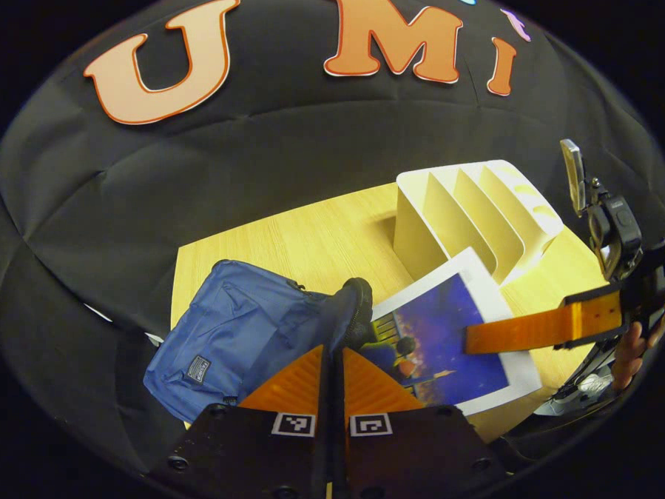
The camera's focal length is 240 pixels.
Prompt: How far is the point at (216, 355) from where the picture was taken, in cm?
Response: Approximately 27.7 centimeters.

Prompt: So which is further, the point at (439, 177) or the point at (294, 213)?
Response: That's the point at (294, 213).

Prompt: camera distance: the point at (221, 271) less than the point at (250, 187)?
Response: yep

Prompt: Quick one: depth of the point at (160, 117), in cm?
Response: It's roughly 30.2 centimeters from the lens.

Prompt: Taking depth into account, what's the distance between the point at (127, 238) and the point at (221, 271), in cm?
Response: Looks like 35.3 centimeters.

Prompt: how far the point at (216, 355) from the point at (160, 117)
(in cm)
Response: 50.2 centimeters or so.

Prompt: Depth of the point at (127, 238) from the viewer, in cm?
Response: Depth: 44.0 centimeters.

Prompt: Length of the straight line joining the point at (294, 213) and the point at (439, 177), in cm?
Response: Straight line: 40.3 centimeters.

